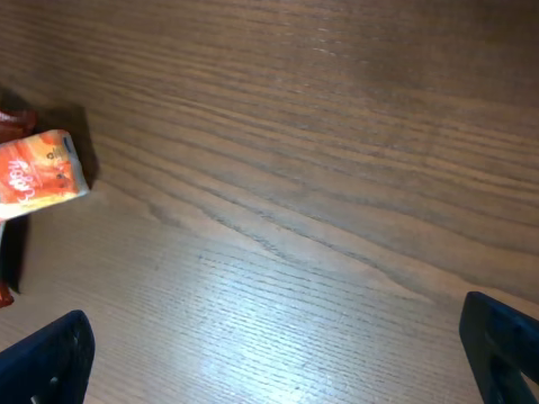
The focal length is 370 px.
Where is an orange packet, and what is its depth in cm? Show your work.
Position in the image: (23, 177)
Endpoints: (11, 142), (33, 210)
Span in pixels = sqrt((33 - 11)^2 + (210 - 142)^2) = 71 px
Physical span: about 5.0 cm
Distance = focal length * physical span / span in pixels = 370 * 5.0 / 71 = 26.1 cm
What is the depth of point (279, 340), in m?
0.265
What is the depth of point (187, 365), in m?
0.289
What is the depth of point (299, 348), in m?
0.262
